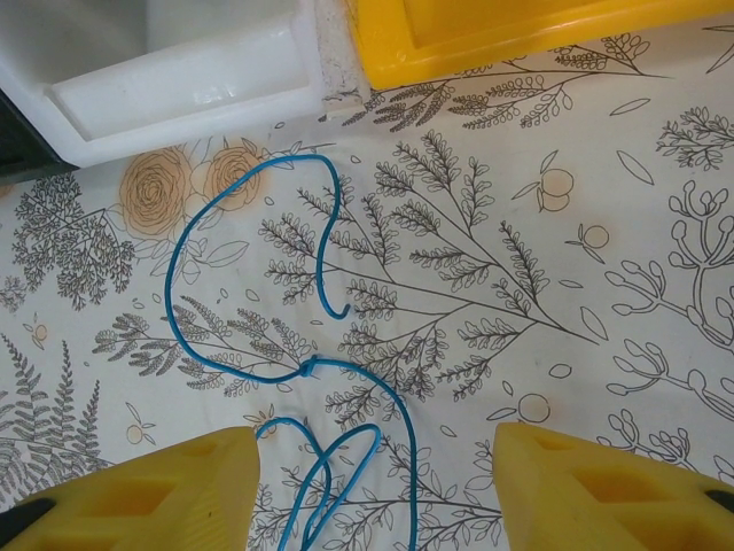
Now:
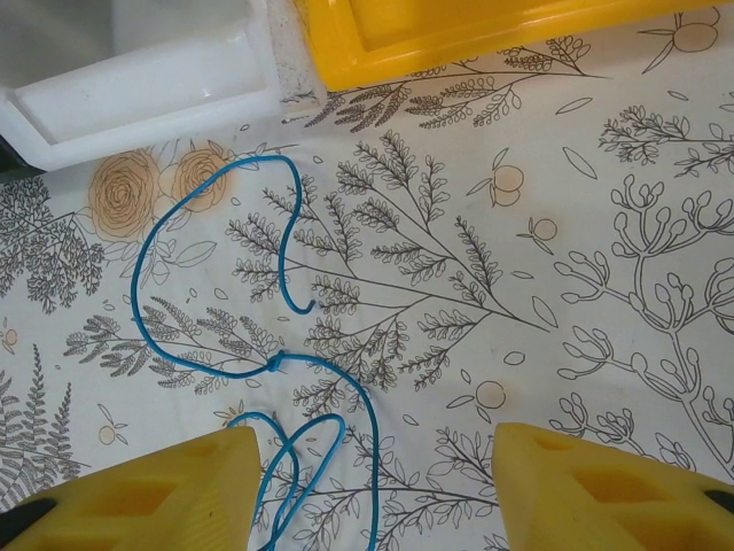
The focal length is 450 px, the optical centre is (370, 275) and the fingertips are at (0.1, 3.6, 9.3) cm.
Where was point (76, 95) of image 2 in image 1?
[112, 91]
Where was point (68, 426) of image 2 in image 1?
[96, 424]
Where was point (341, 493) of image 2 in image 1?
[373, 503]
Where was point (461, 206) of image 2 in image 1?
[506, 210]
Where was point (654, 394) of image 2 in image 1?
[712, 414]
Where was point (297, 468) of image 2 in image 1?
[329, 476]
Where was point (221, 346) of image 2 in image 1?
[252, 348]
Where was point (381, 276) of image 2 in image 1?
[420, 281]
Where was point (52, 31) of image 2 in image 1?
[90, 27]
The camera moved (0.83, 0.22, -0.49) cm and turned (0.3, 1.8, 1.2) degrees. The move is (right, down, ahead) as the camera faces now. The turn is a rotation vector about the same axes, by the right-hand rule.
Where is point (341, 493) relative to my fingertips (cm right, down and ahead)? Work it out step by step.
Match in image 1: (373, 503)
Lens distortion: small
Corrected for the turn = (373, 503) rotated by (-0.3, -1.8, -1.2) degrees = (364, 506)
Disparity in x = 364 - 341 = 23 px
Pixels from centre = 364 - 370 = -6 px
Depth = (focal length * move right - pixels from centre * move ahead) / disparity = (450 * 0.83 - (-6) * (-0.49)) / 23 = (373.5 - 2.94) / 23 = 370.56 / 23 = 16.1 cm
Right of the camera = (x - centre x) * depth / focal length = (341 - 370) * 16.1 / 450 = -1.0 cm
Down from the camera = (y - centre y) * depth / focal length = (493 - 275) * 16.1 / 450 = 7.8 cm
Offset = (right, down, depth) - fingertips = (-1.0, 7.8, 16.1) - (0.1, 3.6, 9.3) = (-1.1, 4.2, 6.8) cm
Would the fingertips close on that exact spot? no
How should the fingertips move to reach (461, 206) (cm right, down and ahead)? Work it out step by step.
Match in image 1: (506, 210)
Lens distortion: small
Corrected for the turn = (506, 210) rotated by (-0.3, -1.8, -1.2) degrees = (489, 210)
Disparity in x = 489 - 461 = 28 px
Pixels from centre = 489 - 370 = 119 px
Depth = (focal length * move right - pixels from centre * move ahead) / disparity = (450 * 0.83 - 119 * (-0.49)) / 28 = (373.5 - (-58.31)) / 28 = 431.81 / 28 = 15.4 cm
Right of the camera = (x - centre x) * depth / focal length = (461 - 370) * 15.4 / 450 = 3.1 cm
Down from the camera = (y - centre y) * depth / focal length = (206 - 275) * 15.4 / 450 = -2.4 cm
Offset = (right, down, depth) - fingertips = (3.1, -2.4, 15.4) - (0.1, 3.6, 9.3) = (3.0, -6.0, 6.1) cm
Would the fingertips close on that exact spot? no
